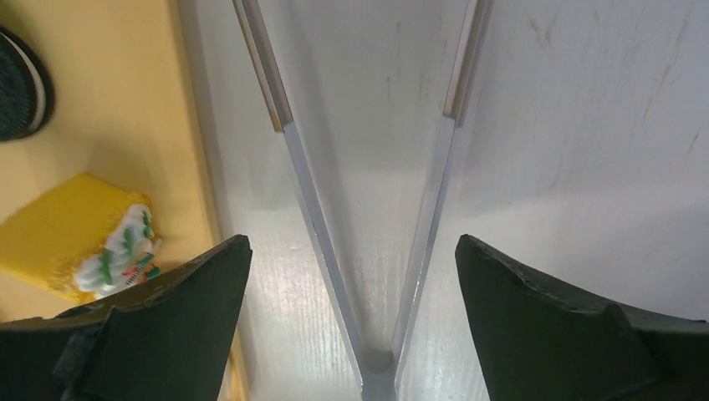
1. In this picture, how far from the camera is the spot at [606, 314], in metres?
The spot at [606, 314] sits about 0.071 metres away.
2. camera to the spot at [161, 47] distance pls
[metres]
The depth is 0.135 metres.
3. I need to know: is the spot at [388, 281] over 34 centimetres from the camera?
No.
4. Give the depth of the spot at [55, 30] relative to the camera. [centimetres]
Looks like 13.4 centimetres.
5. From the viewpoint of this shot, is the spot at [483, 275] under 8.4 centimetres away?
No.
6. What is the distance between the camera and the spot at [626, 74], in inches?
Looks like 5.4 inches.
